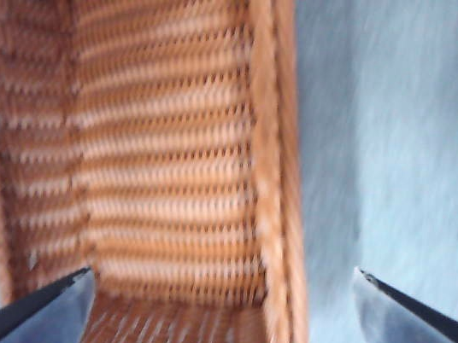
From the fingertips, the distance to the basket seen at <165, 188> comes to 5.9 in.
